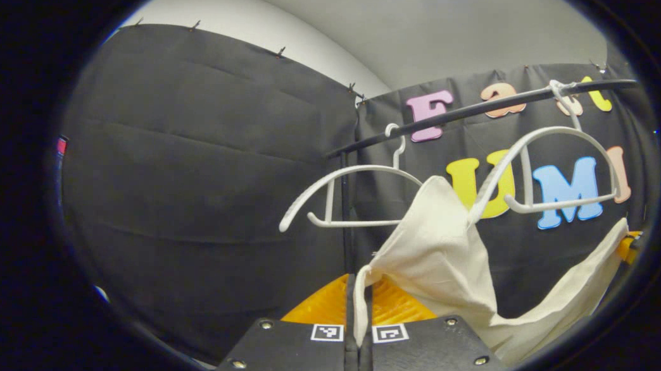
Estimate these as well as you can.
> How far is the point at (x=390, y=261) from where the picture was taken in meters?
0.113
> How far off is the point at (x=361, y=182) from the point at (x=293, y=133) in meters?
0.471
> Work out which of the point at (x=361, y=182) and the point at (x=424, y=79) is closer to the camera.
point at (x=361, y=182)
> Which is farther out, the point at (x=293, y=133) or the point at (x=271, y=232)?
point at (x=293, y=133)
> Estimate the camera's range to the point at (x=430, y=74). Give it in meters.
2.299
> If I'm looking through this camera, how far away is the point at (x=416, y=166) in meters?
0.950
